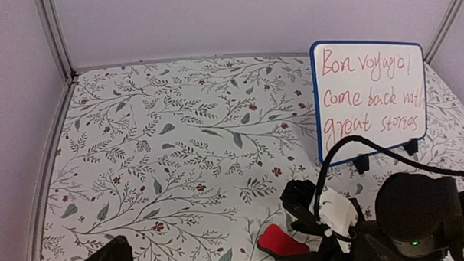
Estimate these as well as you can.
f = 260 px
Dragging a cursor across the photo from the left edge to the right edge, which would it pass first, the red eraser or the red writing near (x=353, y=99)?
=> the red eraser
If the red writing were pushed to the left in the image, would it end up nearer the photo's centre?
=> yes
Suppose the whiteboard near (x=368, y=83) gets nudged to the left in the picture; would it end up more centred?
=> yes
